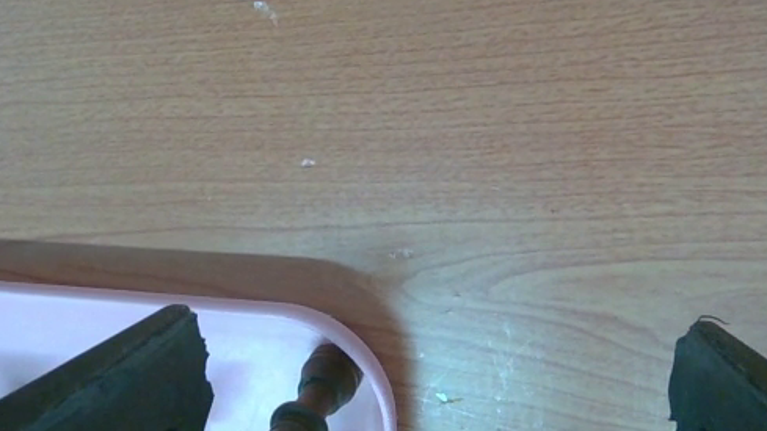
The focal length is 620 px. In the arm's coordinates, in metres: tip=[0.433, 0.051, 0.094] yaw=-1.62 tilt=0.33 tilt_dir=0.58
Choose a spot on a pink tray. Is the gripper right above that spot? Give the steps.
Pink tray: at (5, 333)
Where the gripper would land: (502, 201)
Offset right in the image: about -0.176 m
Offset up in the image: about -0.062 m
Image right, in the arm's axes = (cos(yaw), sin(yaw)) = (cos(-1.62), sin(-1.62)) = (-0.049, -0.999)
Image up, in the arm's axes = (-sin(yaw), cos(yaw)) = (0.999, -0.049)
Move = offset right * image right + offset up * image up = -0.176 * (-0.049, -0.999) + (-0.062) * (0.999, -0.049) = (-0.053, 0.179) m
Target = tip + move = (0.433, 0.051) + (-0.053, 0.179) = (0.380, 0.230) m
Length of the move = sqrt((-0.053)^2 + 0.179^2) = 0.187 m
Lined up (within 0.02 m)? 0.187 >= 0.02, so no
